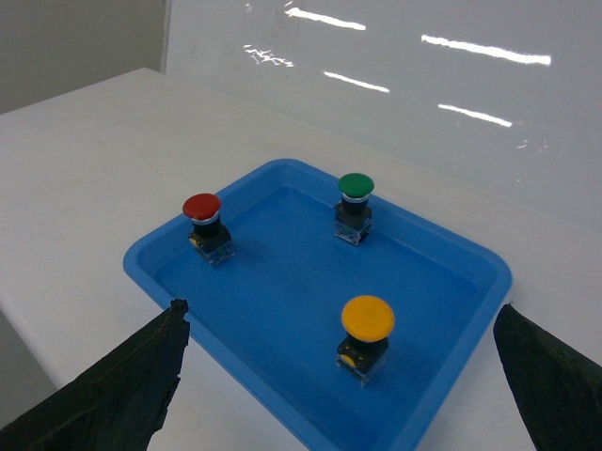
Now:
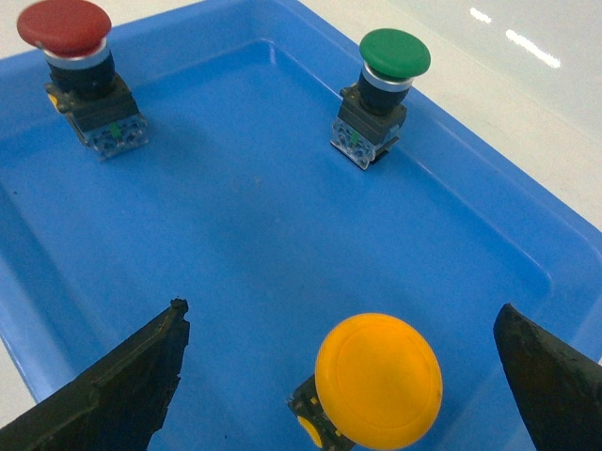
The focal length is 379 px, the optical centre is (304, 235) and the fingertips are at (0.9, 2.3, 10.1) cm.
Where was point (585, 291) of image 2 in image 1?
[489, 284]
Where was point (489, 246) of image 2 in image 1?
[437, 273]
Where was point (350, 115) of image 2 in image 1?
[341, 218]
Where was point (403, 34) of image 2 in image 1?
[358, 174]
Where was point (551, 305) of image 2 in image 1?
[476, 297]
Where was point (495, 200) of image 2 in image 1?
[434, 247]
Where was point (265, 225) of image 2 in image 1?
[308, 284]
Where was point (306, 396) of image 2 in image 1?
[343, 346]
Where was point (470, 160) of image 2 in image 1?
[415, 228]
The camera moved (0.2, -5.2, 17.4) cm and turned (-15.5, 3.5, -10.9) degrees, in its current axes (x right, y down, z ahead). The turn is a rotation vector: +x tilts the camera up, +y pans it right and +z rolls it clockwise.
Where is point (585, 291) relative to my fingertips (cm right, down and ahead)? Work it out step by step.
In image 1: (489, 284)
Lens distortion: small
With the camera's turn undone = (489, 284) rotated by (15.5, -3.5, 10.9) degrees = (457, 212)
Parallax in x = 457 − 585 = -128 px
Pixels from centre = 457 − 304 = 153 px
Depth = (focal length × move right − pixels from centre × move ahead) / parallax = (379 × 0.2 − 153 × 17.4) / (-128) = (75.8 − 2662.2) / (-128) = -2586.4 / (-128) = 20.2 cm
Right of the camera ≈ 15.2 cm
Down from the camera ≈ 3.0 cm
From the fingertips = (right, down, depth) − fingertips = (15.2, 3.0, 20.2) − (0.9, 2.3, 10.1) = (14.3, 0.7, 10.1) cm
Would the fingertips close on that exact spot? no
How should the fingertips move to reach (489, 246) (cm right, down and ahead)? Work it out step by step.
In image 1: (437, 273)
Lens distortion: small
With the camera's turn undone = (437, 273) rotated by (15.5, -3.5, 10.9) degrees = (412, 193)
Parallax in x = 412 − 489 = -77 px
Pixels from centre = 412 − 304 = 108 px
Depth = (focal length × move right − pixels from centre × move ahead) / parallax = (379 × 0.2 − 108 × 17.4) / (-77) = (75.8 − 1879.2) / (-77) = -1803.4 / (-77) = 23.4 cm
Right of the camera = (x − centre x) × depth / focal length = (489 − 304) × 23.4 / 379 = 11.4 cm
Down from the camera = (y − centre y) × depth / focal length = (246 − 235) × 23.4 / 379 = 0.7 cm
From the fingertips = (right, down, depth) − fingertips = (11.4, 0.7, 23.4) − (0.9, 2.3, 10.1) = (10.5, -1.6, 13.3) cm
Would the fingertips close on that exact spot? no
